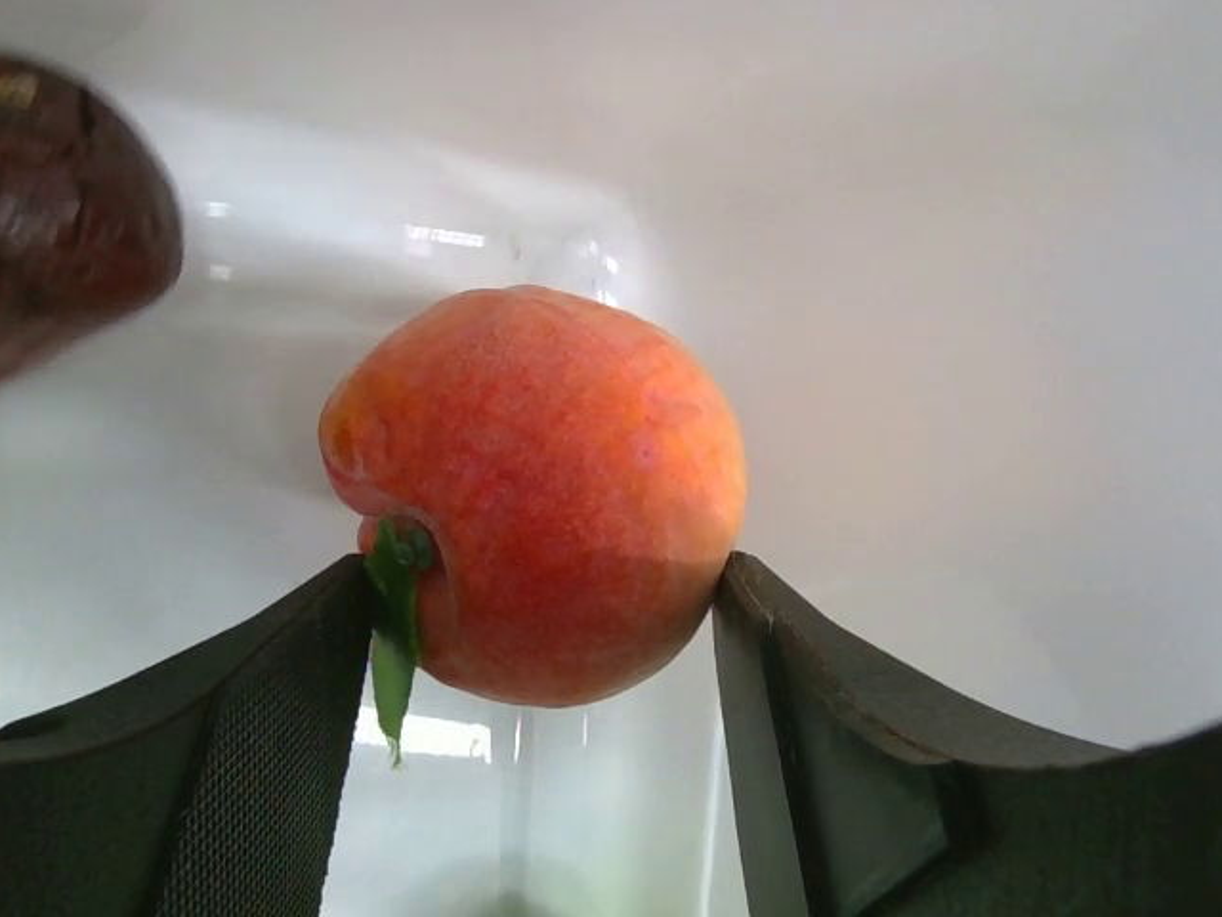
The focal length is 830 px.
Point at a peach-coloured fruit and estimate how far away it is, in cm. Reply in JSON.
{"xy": [527, 430], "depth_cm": 11.6}
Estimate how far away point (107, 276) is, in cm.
12.9
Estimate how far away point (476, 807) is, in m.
0.216
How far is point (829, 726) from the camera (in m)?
0.081
